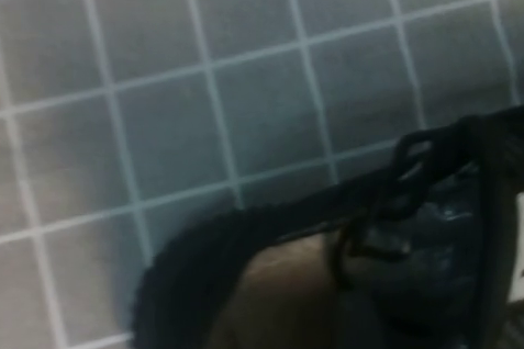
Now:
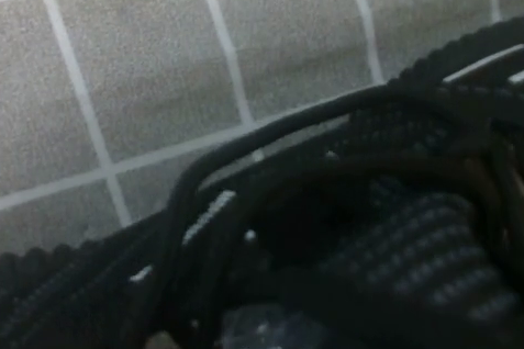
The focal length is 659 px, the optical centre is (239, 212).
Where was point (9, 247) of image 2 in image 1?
[273, 200]
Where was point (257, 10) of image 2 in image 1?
[441, 58]
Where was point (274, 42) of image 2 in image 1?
[451, 78]
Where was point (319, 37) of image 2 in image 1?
[482, 77]
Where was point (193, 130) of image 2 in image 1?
[393, 133]
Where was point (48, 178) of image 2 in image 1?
[300, 158]
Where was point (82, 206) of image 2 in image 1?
[319, 178]
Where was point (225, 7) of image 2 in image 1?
[420, 55]
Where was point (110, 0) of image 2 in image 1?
[346, 50]
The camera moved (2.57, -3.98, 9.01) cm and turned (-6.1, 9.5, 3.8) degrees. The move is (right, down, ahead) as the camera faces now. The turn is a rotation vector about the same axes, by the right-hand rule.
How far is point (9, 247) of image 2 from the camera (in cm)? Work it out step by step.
Same point in image 1: (273, 200)
Lens distortion: small
With the camera's turn undone = (273, 200) rotated by (6.1, -9.5, -3.8) degrees = (160, 130)
Parallax in x = 160 - 9 = 151 px
Pixels from centre = 160 - 239 = -79 px
Depth = (focal length * move right - pixels from centre * move ahead) / parallax = (659 * 2.57 - (-79) * 9.01) / 151 = (1693.63 - (-711.79)) / 151 = 2405.42 / 151 = 15.9 cm
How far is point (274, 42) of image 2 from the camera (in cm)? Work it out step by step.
Same point in image 1: (451, 78)
Lens distortion: small
With the camera's turn undone = (451, 78) rotated by (6.1, -9.5, -3.8) degrees = (328, -1)
Parallax in x = 328 - 274 = 54 px
Pixels from centre = 328 - 239 = 89 px
Depth = (focal length * move right - pixels from centre * move ahead) / parallax = (659 * 2.57 - 89 * 9.01) / 54 = (1693.63 - 801.89) / 54 = 891.74 / 54 = 16.5 cm
